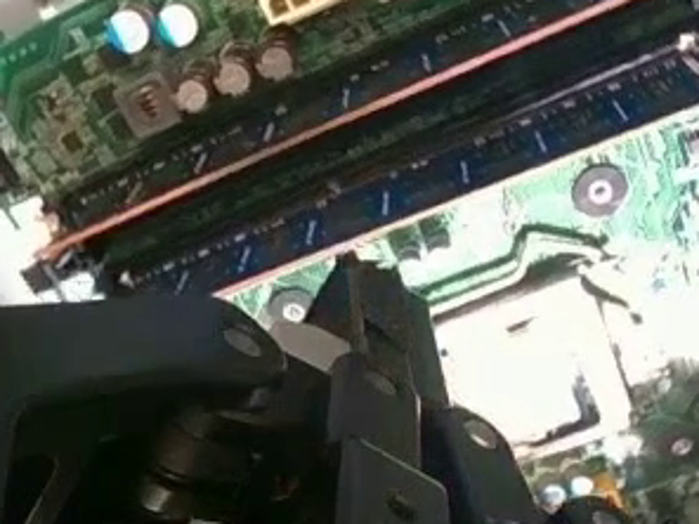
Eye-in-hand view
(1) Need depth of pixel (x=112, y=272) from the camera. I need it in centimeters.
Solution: about 20.9 centimeters
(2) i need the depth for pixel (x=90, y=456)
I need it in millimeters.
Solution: about 98 millimeters
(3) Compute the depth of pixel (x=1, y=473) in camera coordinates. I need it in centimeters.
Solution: about 7.2 centimeters
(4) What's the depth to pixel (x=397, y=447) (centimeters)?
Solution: about 10.7 centimeters
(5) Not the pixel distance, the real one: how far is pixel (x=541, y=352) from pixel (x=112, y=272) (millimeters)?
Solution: about 101 millimeters
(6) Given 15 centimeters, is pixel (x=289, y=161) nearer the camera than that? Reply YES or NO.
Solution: NO
